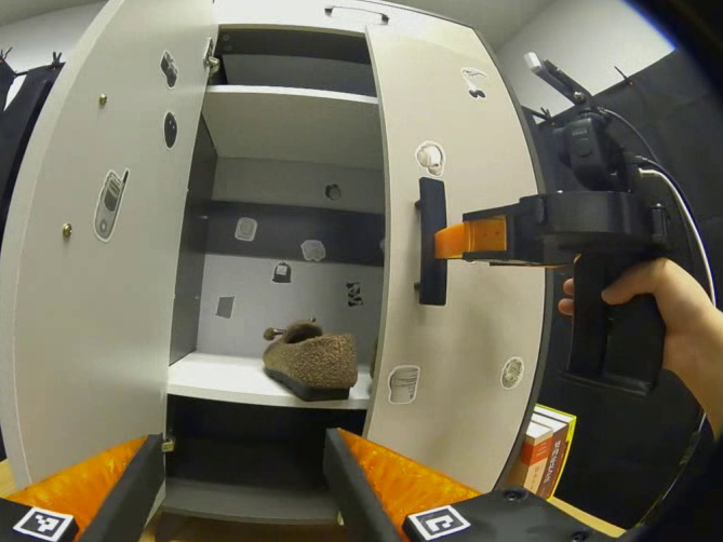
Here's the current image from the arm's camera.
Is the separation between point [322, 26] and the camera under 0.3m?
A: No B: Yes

A: No

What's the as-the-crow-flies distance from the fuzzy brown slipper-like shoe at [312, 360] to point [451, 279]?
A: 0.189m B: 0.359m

A: 0.189m

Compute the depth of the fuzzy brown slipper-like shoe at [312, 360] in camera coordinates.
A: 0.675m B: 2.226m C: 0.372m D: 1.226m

C: 0.372m

